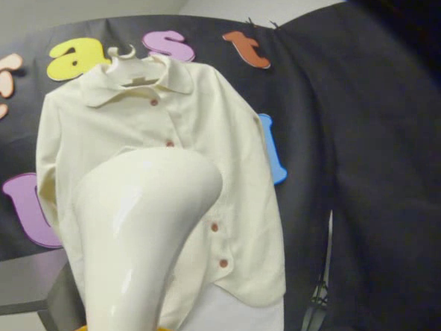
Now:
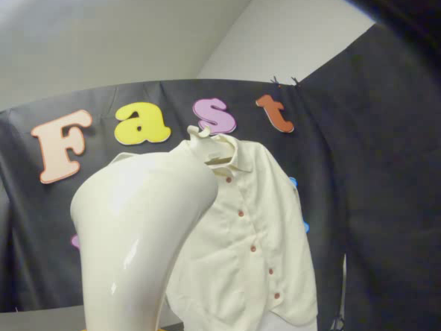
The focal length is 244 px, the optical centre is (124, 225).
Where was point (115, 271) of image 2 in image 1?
moved
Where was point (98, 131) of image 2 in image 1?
[30, 72]
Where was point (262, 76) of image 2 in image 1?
[234, 15]
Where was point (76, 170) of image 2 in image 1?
[3, 113]
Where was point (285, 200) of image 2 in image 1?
[242, 133]
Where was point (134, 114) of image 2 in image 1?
[70, 50]
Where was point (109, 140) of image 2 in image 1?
[41, 79]
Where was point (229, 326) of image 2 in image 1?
hidden
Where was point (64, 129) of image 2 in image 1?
out of view
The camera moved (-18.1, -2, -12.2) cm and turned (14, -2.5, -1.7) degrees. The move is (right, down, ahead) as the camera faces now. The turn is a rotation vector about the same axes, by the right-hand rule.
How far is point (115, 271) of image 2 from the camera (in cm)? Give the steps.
In image 1: it moved, so can't triangulate
Estimated depth ≈ 10.6 cm
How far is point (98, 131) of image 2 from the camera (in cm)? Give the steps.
In image 1: (30, 72)
Lens distortion: too large to triangulate
Estimated depth ≈ 92.1 cm
